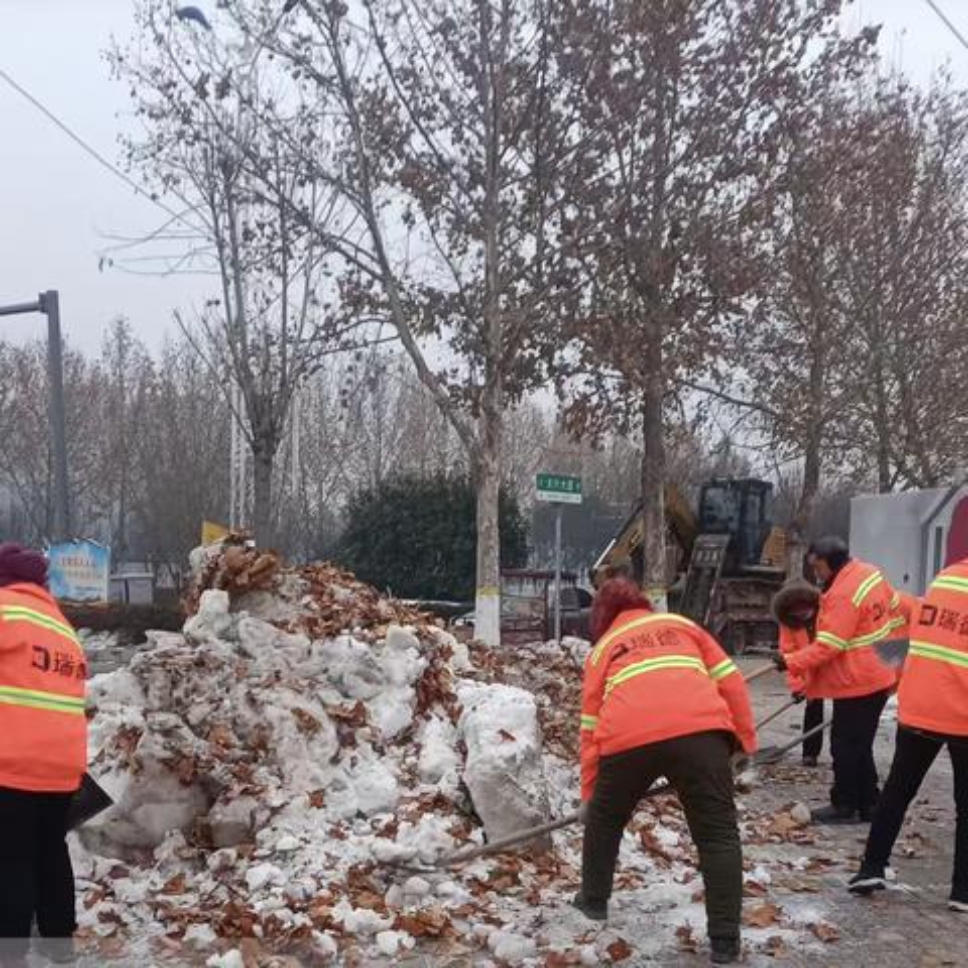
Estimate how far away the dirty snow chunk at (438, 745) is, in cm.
699.6
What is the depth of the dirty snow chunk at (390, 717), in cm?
733.8
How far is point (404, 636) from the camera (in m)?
7.97
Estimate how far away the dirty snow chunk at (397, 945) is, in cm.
535.2
